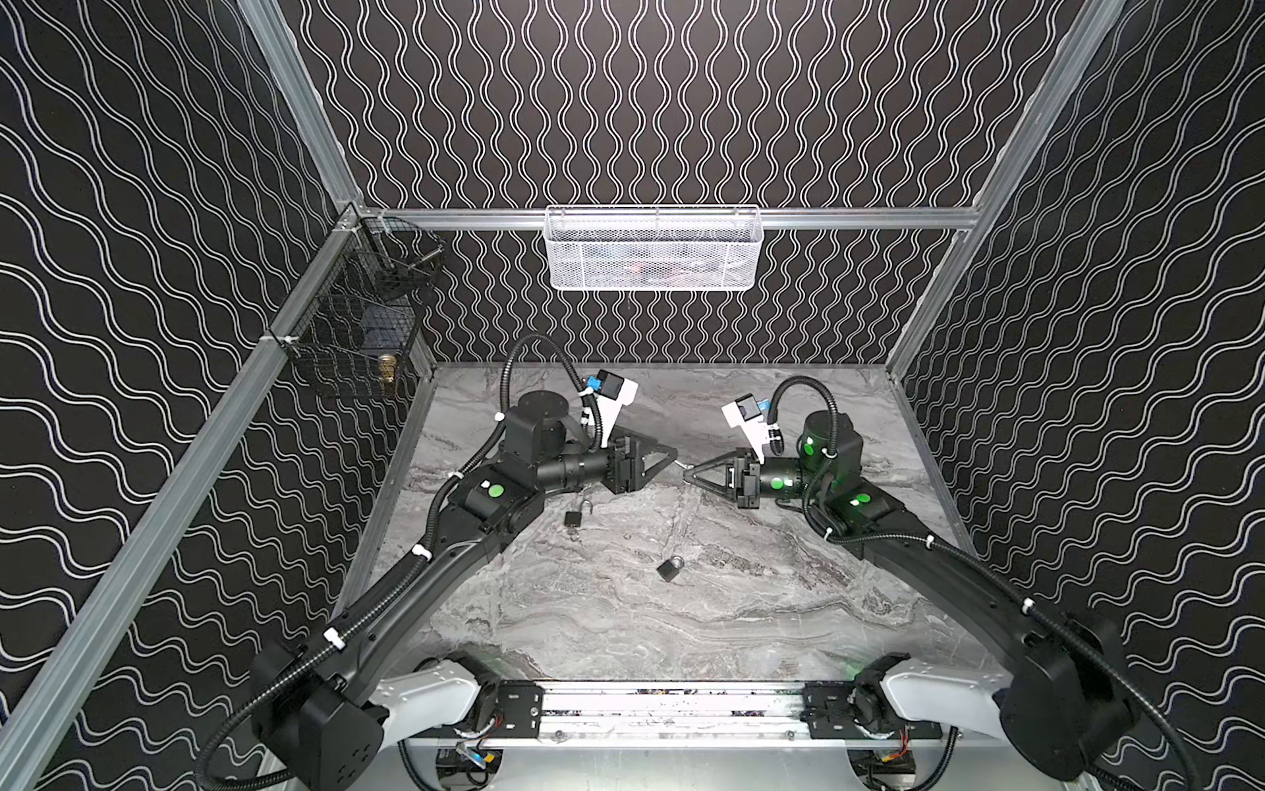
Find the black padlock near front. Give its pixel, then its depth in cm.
(571, 519), 95.9 cm
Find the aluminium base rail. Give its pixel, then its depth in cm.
(539, 714), 75.4 cm
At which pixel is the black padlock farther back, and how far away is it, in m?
(669, 569), 0.897 m
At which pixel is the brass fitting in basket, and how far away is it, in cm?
(387, 361), 82.5 cm
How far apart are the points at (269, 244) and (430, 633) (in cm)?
66.2
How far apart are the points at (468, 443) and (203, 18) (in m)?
0.74
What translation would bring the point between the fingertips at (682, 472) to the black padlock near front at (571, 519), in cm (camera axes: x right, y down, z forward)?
-19.1, 12.0, 26.3
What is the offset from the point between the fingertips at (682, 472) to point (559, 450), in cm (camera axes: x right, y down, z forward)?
-15.4, -3.9, -12.7
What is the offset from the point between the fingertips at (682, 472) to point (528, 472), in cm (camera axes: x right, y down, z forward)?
-18.4, -1.7, -15.3
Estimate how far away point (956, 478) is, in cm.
103.4
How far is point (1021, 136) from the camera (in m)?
0.82
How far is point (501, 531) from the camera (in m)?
0.51
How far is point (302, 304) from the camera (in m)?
0.77
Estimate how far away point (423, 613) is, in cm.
46.2
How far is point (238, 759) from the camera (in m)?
0.67
